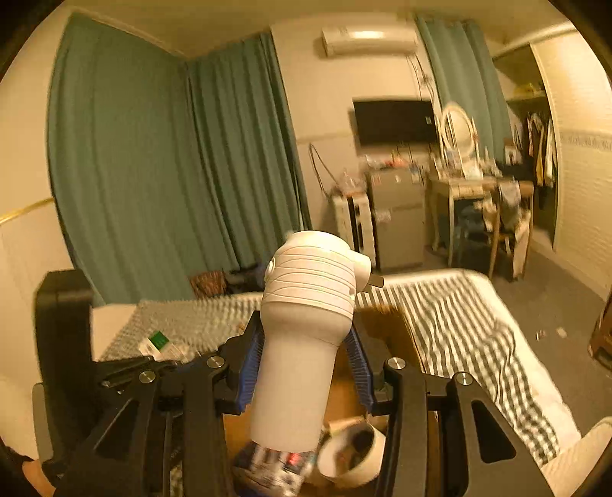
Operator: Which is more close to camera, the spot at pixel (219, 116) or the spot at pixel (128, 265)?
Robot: spot at pixel (128, 265)
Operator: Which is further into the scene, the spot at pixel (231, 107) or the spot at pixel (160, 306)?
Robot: spot at pixel (231, 107)
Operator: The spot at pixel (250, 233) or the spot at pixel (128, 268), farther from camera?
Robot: spot at pixel (250, 233)
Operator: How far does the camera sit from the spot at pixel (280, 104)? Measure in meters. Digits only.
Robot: 1.80
